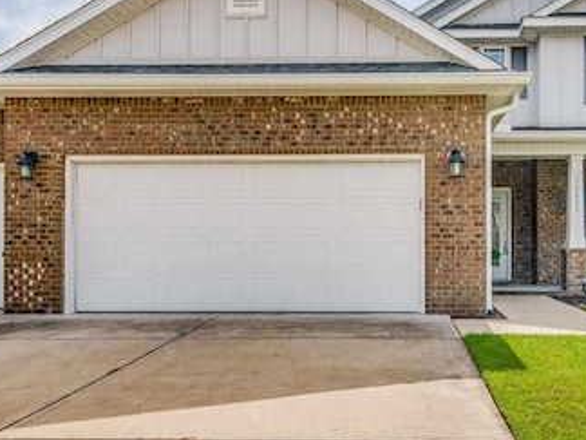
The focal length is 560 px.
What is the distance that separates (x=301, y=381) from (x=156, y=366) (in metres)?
1.41

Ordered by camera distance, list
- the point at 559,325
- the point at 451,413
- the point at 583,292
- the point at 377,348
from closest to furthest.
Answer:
the point at 451,413 → the point at 377,348 → the point at 559,325 → the point at 583,292

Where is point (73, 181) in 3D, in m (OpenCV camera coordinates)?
(-3.00, -0.51, 8.39)

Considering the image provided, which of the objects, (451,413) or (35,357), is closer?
(451,413)

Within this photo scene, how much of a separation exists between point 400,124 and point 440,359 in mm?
3688

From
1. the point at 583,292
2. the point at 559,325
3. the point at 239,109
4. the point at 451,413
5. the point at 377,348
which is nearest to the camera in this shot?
the point at 451,413

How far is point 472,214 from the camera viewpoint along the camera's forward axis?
7.31 m

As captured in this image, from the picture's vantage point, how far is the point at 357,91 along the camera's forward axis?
7.62 m

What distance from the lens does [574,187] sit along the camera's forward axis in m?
10.4

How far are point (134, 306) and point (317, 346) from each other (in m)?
3.53

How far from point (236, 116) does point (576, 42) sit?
26.0ft

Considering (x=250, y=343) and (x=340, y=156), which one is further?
(x=340, y=156)

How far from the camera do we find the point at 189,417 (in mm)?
3703

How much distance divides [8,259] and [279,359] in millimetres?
5042

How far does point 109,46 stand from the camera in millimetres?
8631

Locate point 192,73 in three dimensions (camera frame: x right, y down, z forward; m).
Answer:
(-1.28, -1.95, 7.87)

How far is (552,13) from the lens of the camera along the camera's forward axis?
11.3 m

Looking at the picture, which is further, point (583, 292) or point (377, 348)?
point (583, 292)

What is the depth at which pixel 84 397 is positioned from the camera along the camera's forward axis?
426cm

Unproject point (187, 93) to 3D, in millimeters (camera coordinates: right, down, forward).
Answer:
(-1379, -1708, 7999)

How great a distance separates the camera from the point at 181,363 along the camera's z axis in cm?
519

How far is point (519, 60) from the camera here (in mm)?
11970

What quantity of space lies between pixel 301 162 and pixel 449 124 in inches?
83.2
